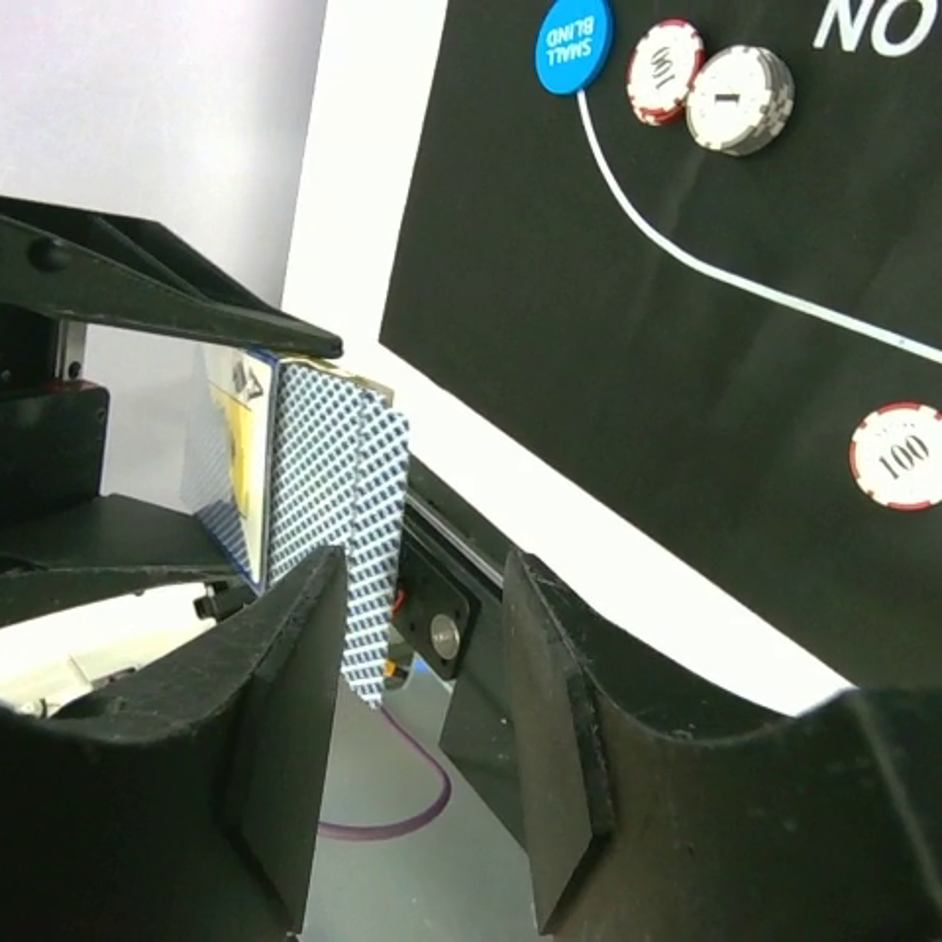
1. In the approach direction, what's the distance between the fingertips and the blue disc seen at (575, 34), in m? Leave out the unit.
0.344
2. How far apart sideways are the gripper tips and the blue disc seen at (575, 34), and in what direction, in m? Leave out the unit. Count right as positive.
0.073
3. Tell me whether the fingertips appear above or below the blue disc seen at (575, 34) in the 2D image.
below
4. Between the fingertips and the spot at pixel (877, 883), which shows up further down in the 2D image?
the spot at pixel (877, 883)
